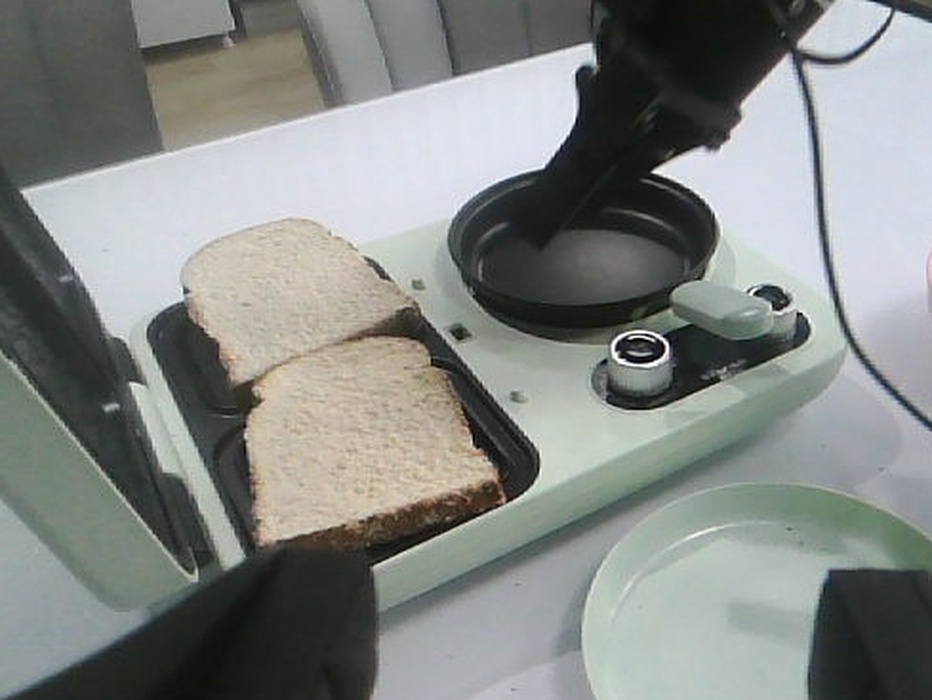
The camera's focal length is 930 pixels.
Operator: If you stood in front of the camera facing into its lens, which hand would be on the side of the green plate seen at (698, 626): left or right?
[A] right
[B] left
Robot: [B] left
Operator: With sorted(objs, key=lambda o: -o.x), would the green plate seen at (698, 626) appear before or after a detection at the image's centre column?
[A] after
[B] before
Robot: [B] before
